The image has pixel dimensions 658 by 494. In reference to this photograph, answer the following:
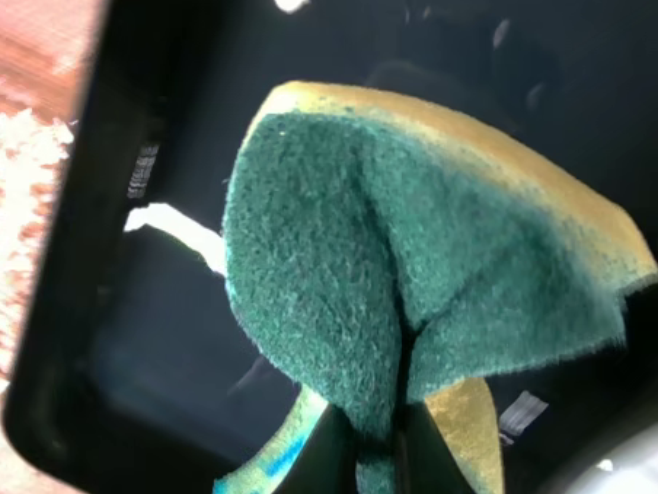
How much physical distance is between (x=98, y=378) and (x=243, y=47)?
16.5 cm

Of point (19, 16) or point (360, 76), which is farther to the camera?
point (19, 16)

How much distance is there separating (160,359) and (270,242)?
162 mm

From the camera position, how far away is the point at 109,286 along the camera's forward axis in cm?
20.6

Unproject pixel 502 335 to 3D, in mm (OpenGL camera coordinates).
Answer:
(28, -14, -75)

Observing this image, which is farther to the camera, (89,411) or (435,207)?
(89,411)

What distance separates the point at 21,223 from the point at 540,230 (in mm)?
214

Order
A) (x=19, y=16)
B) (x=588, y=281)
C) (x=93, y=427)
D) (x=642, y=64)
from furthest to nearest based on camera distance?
(x=93, y=427), (x=19, y=16), (x=642, y=64), (x=588, y=281)

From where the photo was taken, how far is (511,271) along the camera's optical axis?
0.071 meters

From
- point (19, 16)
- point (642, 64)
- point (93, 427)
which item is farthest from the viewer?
point (93, 427)

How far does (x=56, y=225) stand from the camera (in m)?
0.157

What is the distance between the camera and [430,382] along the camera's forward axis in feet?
0.260

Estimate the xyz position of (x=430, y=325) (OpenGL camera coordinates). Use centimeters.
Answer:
(1.7, -1.3, -7.7)

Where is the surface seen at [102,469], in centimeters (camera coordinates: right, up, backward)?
(-9.6, -9.6, -21.3)

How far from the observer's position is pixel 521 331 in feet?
0.240

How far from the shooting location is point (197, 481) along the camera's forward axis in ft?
0.741

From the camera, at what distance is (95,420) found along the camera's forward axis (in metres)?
0.227

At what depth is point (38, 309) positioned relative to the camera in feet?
0.571

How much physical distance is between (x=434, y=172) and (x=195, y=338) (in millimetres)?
164

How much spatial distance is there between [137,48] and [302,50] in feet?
0.158

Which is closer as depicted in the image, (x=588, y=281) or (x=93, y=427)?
(x=588, y=281)

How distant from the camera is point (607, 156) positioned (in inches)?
5.51
